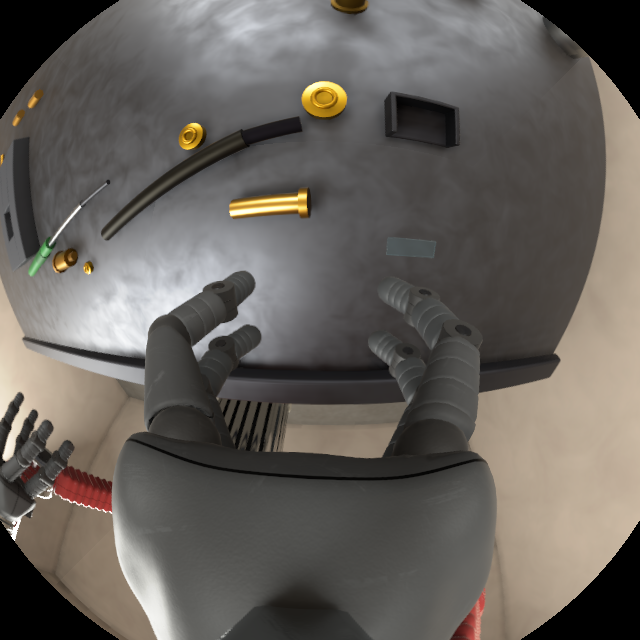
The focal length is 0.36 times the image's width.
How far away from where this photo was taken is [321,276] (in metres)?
0.326

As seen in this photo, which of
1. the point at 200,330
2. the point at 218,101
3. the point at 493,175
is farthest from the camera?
the point at 493,175

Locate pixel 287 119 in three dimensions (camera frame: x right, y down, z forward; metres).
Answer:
(-0.038, -0.235, 0.192)

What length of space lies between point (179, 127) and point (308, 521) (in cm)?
40.0

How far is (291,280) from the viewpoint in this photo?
1.086ft

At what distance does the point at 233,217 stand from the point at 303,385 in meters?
0.303

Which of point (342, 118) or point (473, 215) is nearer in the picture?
point (342, 118)

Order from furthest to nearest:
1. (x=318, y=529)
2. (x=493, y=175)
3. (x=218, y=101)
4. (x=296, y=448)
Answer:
(x=296, y=448), (x=493, y=175), (x=218, y=101), (x=318, y=529)

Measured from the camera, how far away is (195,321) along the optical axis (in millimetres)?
82

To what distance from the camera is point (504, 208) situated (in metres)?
0.242

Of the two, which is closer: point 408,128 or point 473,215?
point 408,128

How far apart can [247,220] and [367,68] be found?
0.899ft

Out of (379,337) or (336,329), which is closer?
(379,337)

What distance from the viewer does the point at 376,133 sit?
0.694 ft

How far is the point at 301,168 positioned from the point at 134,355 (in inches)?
22.65

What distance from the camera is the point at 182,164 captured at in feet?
0.690

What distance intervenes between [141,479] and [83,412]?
9.388ft

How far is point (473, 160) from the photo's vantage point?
0.695 ft

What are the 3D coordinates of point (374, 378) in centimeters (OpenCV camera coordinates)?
(10.1, 10.8, 40.3)

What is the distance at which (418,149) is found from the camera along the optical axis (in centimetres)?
21.7

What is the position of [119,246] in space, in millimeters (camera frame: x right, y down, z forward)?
(-375, -138, 293)

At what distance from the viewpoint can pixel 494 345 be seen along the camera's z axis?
0.388m

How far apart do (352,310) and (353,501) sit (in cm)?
33.7
